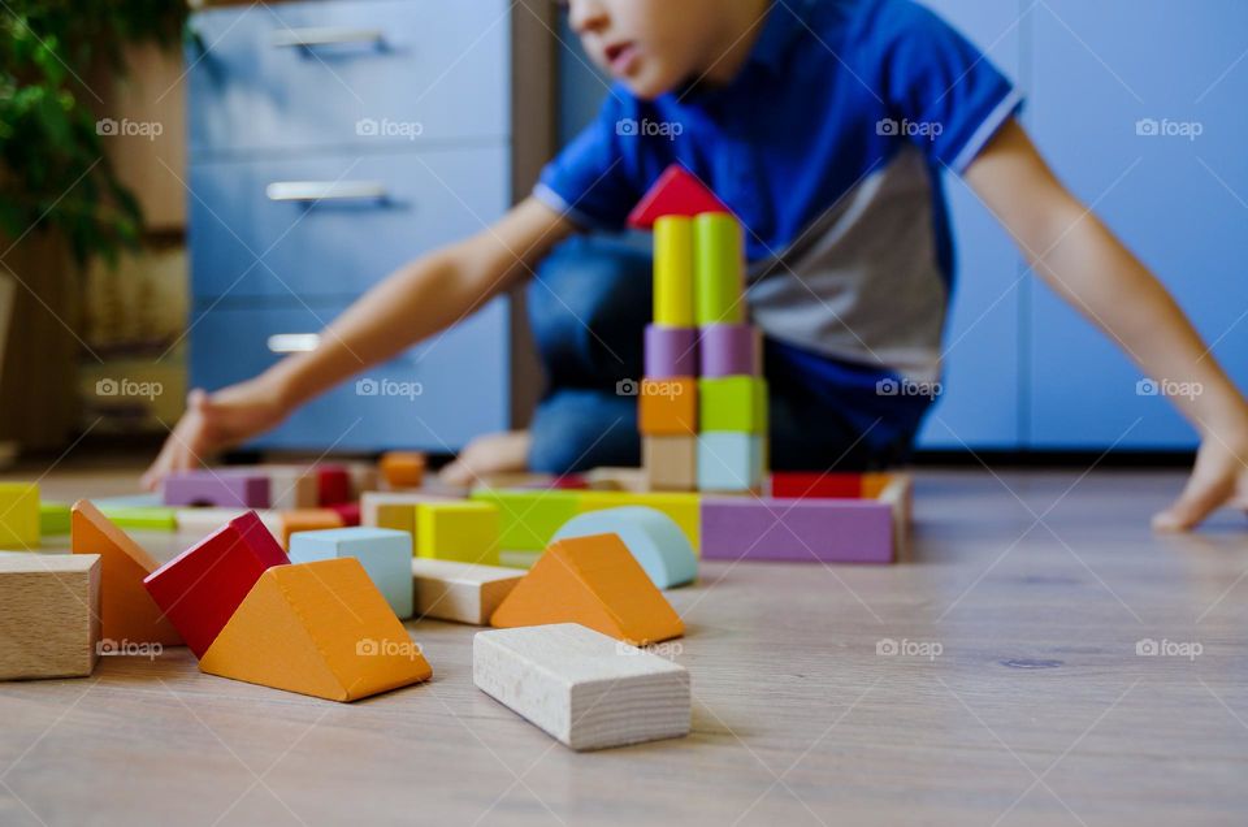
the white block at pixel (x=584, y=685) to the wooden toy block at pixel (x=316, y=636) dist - 3 inches
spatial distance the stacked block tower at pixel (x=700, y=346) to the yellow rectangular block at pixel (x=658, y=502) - 3 inches
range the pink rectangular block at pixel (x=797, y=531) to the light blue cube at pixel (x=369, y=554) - 8 inches
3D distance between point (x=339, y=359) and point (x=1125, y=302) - 18 inches
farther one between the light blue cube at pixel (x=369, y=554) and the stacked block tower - the stacked block tower
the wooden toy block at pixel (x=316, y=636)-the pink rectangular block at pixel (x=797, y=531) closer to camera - the wooden toy block
